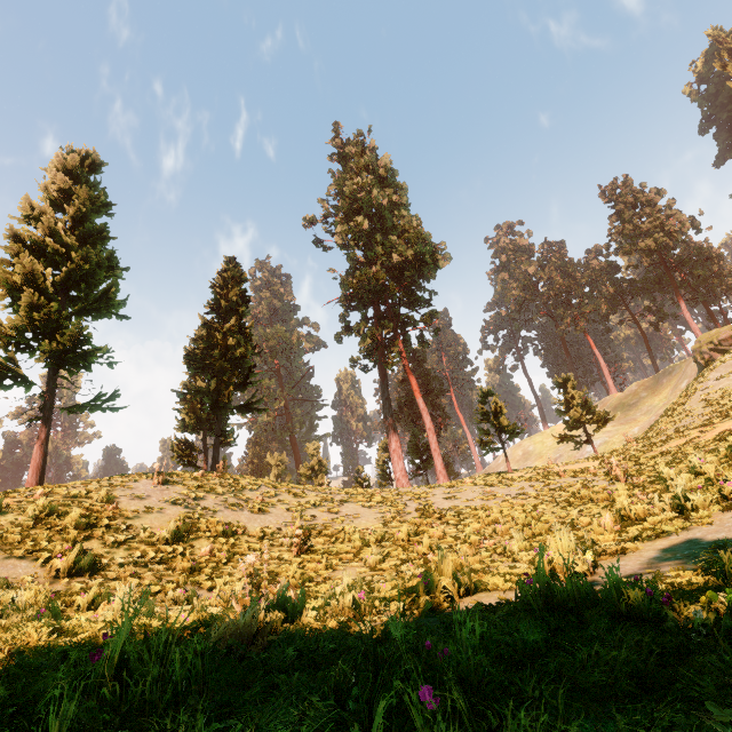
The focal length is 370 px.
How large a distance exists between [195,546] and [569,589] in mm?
9859

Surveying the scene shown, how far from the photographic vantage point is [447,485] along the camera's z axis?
19.0 metres

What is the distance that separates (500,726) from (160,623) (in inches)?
148

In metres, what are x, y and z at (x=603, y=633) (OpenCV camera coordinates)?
(1.58, 1.78, 2.44)

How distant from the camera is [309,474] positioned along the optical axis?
37812mm

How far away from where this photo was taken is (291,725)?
1.61 m

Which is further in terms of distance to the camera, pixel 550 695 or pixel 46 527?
pixel 46 527

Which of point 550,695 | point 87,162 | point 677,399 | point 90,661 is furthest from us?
point 677,399

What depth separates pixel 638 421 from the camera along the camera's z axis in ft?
136

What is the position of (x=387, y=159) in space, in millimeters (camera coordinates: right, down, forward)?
(2262, -22069, 39125)

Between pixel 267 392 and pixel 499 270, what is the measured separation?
51.7 m

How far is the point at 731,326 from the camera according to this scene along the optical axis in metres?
30.0

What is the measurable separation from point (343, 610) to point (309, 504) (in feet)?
36.8

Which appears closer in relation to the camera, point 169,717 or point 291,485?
point 169,717

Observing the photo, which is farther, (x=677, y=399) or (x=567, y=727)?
(x=677, y=399)

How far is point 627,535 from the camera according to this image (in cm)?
535

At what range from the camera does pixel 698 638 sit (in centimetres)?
206

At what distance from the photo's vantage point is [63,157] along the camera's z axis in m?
18.0

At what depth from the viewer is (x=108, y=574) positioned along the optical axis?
7.68 meters

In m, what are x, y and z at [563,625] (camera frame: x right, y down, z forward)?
(1.49, 1.95, 2.76)

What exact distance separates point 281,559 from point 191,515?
142 inches

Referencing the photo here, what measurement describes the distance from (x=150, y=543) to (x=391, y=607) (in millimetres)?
8212

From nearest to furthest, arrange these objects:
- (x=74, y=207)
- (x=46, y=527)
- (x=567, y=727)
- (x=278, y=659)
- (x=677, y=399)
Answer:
(x=567, y=727) → (x=278, y=659) → (x=46, y=527) → (x=74, y=207) → (x=677, y=399)
